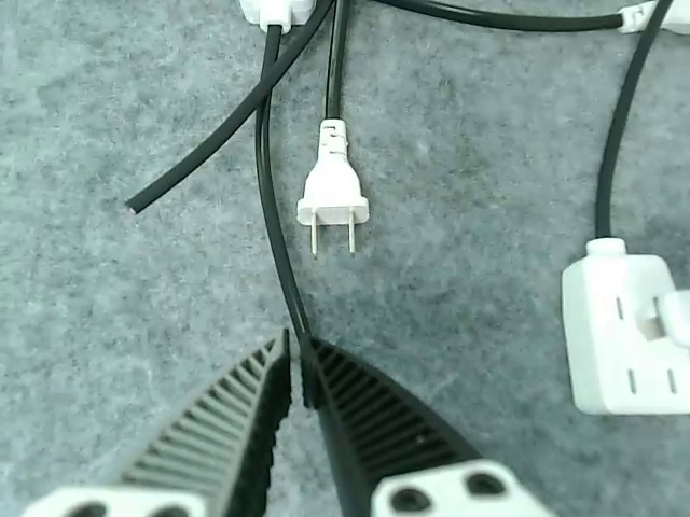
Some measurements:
depth reading for the point at column 248, row 376 = 0.104 metres
distance between the point at column 239, row 374 and the point at column 224, row 208 = 0.071 metres
the point at column 498, row 150 distance from lens = 0.163 metres
sensor-to-point at column 512, row 97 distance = 0.167 metres
the point at column 239, row 374 observed depth = 0.105 metres
distance the point at column 512, row 97 to the point at column 498, row 150 = 0.020 metres
Euclidean the point at column 248, row 376–the point at column 533, row 297 = 0.097 metres
the point at column 371, row 56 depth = 0.168 metres
